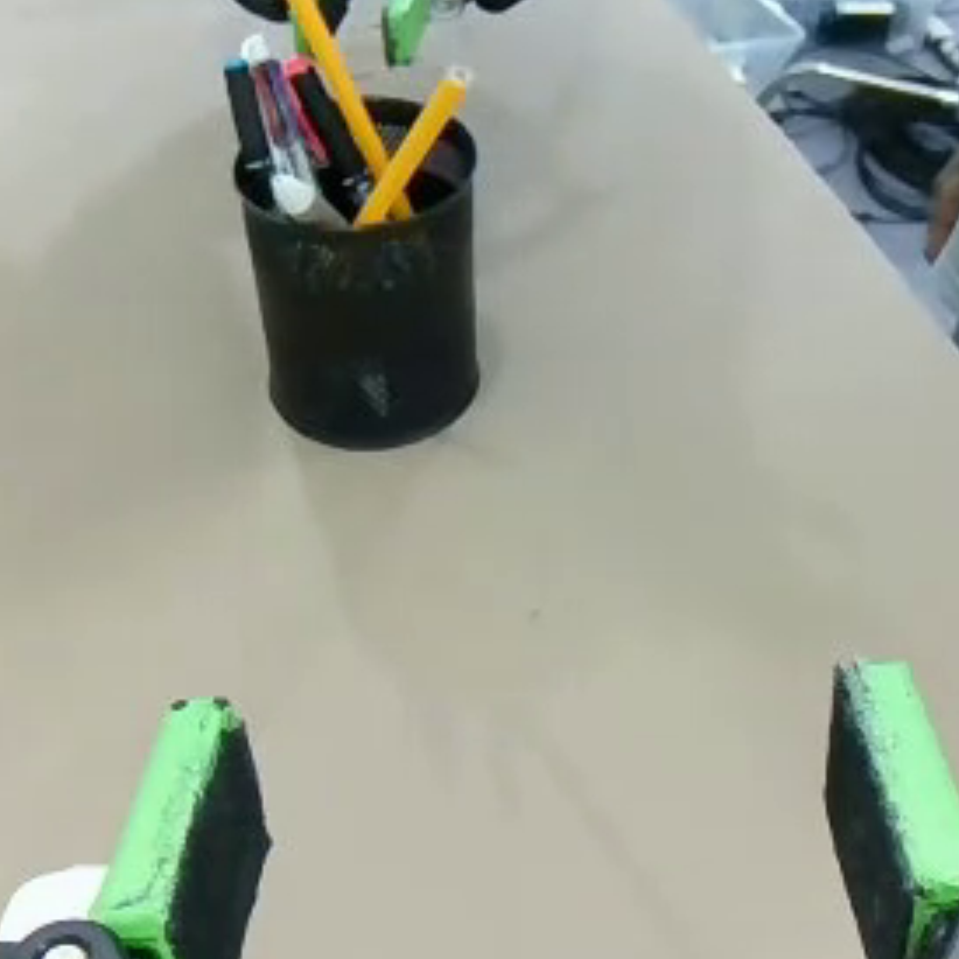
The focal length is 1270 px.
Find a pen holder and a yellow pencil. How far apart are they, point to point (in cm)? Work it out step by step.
Pen holder: at (369, 309), depth ≈ 40.6 cm
Yellow pencil: at (446, 99), depth ≈ 39.5 cm
Difference in the image plane ≈ 7.1 cm
Depth difference = 40.6 − 39.5 = 1.1 cm
Straight-line distance = √(difference in the image plane² + depth difference²) = √(7.1² + 1.1²) = 7.2 cm
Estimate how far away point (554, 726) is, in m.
0.37
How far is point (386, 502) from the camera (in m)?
0.43
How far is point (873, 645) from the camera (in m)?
0.39
